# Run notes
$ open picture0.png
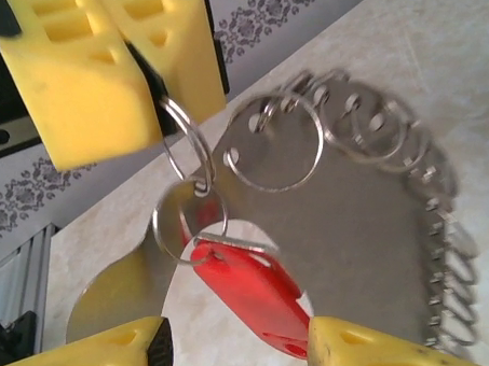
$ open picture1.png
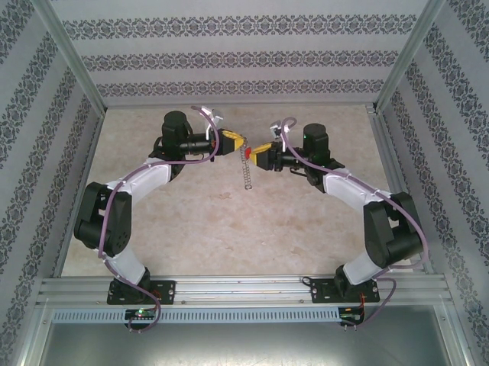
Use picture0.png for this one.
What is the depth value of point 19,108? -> ~15.3 centimetres
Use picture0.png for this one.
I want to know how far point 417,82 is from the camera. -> ~48.7 centimetres
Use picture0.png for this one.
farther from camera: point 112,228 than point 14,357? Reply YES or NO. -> YES
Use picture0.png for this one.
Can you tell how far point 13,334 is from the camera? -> ~54.0 centimetres
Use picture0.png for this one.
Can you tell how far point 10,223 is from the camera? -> ~73.2 centimetres
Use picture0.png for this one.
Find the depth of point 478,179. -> ~35.4 centimetres
